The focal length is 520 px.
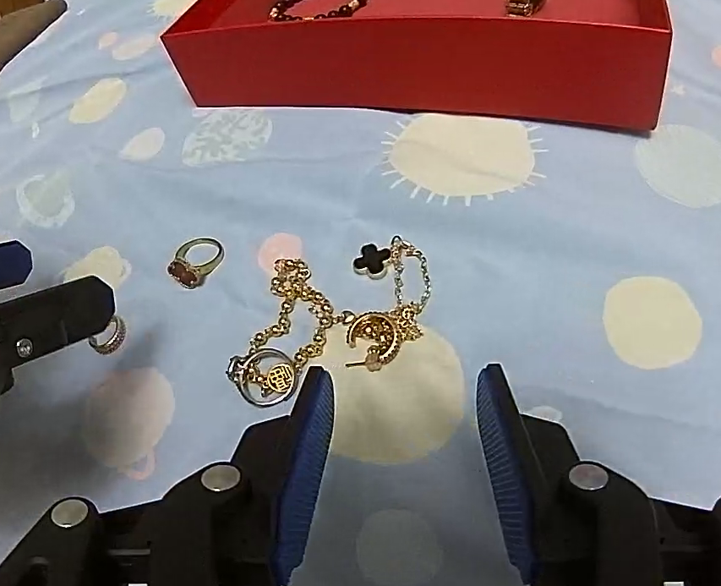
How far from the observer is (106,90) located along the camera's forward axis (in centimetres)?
30.7

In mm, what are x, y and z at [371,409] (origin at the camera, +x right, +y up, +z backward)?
(3, -36, -156)

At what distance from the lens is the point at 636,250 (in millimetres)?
163

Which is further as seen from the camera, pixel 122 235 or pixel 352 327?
pixel 122 235

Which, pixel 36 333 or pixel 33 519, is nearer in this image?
pixel 36 333

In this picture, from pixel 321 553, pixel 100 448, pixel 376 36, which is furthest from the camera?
pixel 376 36

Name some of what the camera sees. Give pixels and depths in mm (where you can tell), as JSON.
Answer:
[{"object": "gold chain", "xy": [301, 329]}, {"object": "red box", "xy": [402, 71], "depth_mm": 205}, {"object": "red stone", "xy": [195, 261], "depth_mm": 205}]

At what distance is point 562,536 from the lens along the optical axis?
0.063 m

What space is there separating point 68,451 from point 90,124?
0.213 meters

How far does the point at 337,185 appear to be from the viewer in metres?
0.209

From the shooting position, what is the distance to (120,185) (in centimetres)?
24.6

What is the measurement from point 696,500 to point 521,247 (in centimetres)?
10.3

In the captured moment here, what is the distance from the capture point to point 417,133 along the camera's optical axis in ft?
0.708

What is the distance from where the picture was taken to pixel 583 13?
9.41 inches

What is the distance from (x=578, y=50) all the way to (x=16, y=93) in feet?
1.398

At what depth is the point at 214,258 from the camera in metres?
0.203

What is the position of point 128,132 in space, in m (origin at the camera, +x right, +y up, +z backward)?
(-0.137, 0.090, -0.272)

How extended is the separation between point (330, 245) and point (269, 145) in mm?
72
